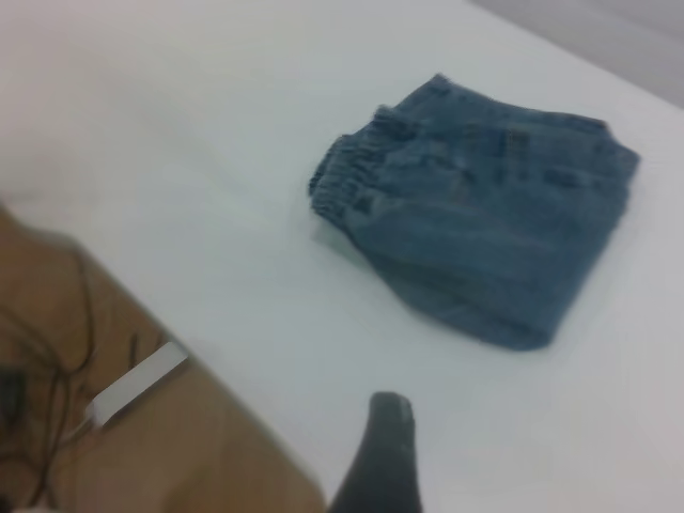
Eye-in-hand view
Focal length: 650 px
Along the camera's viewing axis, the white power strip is 526 millimeters out.
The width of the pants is 254 millimeters.
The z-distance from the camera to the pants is 594 millimeters.
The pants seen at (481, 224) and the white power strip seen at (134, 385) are 331 millimeters apart.
